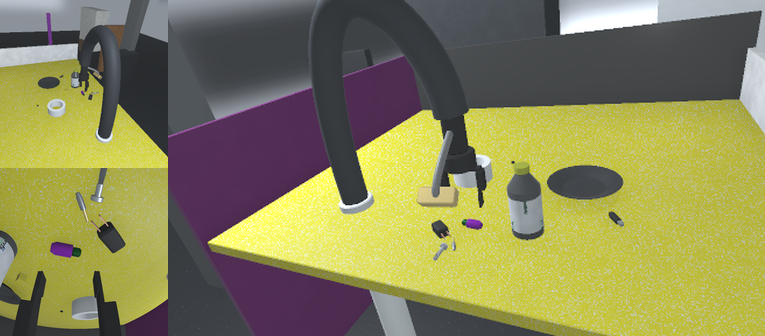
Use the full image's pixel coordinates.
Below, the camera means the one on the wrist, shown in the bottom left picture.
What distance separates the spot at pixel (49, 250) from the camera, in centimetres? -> 16.6 cm.
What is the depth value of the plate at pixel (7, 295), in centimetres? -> 27.5 cm.
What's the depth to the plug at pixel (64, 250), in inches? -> 5.7 in.
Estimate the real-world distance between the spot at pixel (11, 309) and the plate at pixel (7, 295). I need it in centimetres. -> 23.8 cm.
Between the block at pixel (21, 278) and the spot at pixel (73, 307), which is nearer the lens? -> The block at pixel (21, 278).
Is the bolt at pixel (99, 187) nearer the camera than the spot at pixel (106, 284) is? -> Yes.
